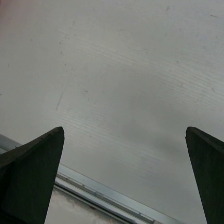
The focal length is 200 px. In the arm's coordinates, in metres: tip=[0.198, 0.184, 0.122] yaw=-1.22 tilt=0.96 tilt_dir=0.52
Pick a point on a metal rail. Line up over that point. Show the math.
Metal rail: pixel (87, 187)
Spot straight below the gripper: (147, 127)
Gap right in the picture ~ -0.090 m
Gap up in the picture ~ -0.087 m
Picture right, in the arm's axes = (cos(yaw), sin(yaw)) = (cos(-1.22), sin(-1.22)) = (0.344, -0.939)
Picture up, in the arm's axes = (-sin(yaw), cos(yaw)) = (0.939, 0.344)
Move = gap right * picture right + gap up * picture up = -0.090 * (0.344, -0.939) + (-0.087) * (0.939, 0.344) = (-0.113, 0.055) m
New position = tip + move = (0.198, 0.184) + (-0.113, 0.055) = (0.085, 0.239) m
Distance to move = sqrt((-0.113)**2 + 0.055**2) = 0.126 m
Already lined up (within 0.02 m)? 0.126 >= 0.02, so no
